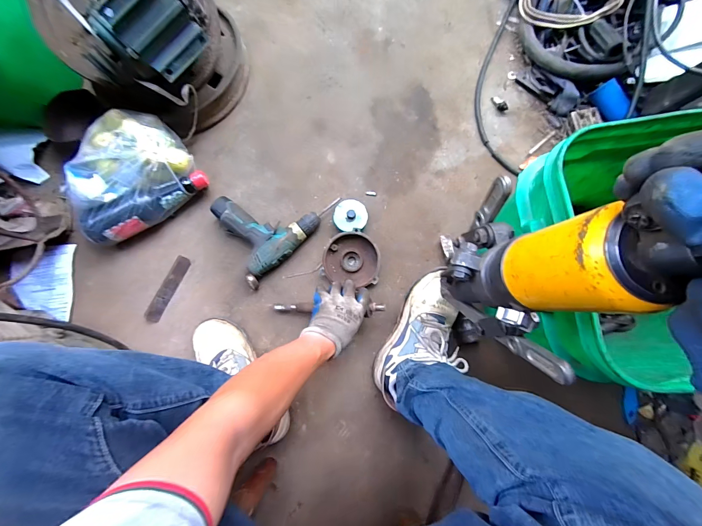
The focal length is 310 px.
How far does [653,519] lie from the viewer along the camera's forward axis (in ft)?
0.62

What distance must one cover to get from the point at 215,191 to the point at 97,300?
14.07 inches

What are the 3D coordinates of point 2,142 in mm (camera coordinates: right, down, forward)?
(-786, -272, 692)

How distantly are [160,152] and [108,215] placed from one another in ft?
0.54

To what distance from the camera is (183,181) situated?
65.4cm

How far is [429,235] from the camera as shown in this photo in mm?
688

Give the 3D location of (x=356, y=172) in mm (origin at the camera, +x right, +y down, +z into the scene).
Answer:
(13, -210, 708)

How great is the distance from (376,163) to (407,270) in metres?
0.26

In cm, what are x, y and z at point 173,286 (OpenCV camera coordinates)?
(-39.7, 5.2, 68.6)

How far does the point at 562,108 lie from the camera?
658 millimetres

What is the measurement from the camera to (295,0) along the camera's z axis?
0.74 m

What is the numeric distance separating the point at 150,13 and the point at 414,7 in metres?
0.56

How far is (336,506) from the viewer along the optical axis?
0.59 meters

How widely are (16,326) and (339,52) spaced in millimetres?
818

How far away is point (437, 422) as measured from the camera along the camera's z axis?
0.40 meters

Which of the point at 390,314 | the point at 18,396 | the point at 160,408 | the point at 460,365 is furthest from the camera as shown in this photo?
the point at 390,314

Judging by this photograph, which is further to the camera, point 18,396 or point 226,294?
point 226,294

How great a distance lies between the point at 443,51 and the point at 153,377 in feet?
2.77

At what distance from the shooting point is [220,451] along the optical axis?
0.27 metres

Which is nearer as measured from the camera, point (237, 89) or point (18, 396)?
point (18, 396)

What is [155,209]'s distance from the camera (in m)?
0.65

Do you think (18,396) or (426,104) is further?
(426,104)

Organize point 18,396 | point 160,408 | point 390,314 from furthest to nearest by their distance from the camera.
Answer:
point 390,314 → point 160,408 → point 18,396
